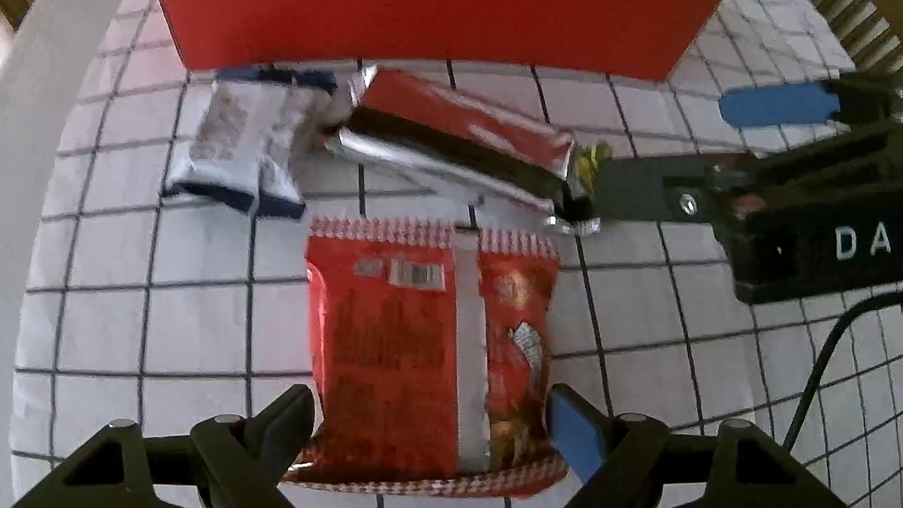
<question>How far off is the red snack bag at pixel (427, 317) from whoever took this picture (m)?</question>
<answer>approx. 0.151 meters</answer>
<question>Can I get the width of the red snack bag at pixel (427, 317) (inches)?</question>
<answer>approx. 2.9 inches</answer>
